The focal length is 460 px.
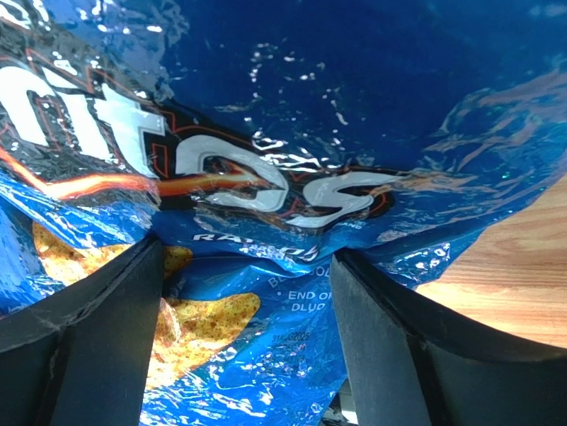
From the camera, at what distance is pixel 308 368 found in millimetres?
164

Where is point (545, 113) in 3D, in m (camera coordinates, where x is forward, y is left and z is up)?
(0.080, -0.045, 0.017)

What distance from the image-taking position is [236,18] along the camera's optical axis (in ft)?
0.22

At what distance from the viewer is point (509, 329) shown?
0.496ft

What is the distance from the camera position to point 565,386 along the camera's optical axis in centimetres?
4.5

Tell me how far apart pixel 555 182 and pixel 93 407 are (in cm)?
10.7

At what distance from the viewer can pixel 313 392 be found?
17.4cm

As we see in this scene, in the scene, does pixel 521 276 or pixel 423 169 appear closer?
pixel 423 169

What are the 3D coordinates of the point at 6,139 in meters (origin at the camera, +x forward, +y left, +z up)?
(0.108, 0.069, 0.018)

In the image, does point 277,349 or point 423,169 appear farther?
point 277,349

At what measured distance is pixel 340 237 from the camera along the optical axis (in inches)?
4.56

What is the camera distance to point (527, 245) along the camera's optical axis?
0.13 metres

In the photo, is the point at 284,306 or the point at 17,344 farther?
the point at 284,306

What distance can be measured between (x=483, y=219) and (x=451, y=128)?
0.04m

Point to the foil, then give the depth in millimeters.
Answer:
[253, 159], 93 millimeters

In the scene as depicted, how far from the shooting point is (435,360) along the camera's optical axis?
0.07 metres

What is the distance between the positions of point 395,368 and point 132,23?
7.6cm

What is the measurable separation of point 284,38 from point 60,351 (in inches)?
2.33
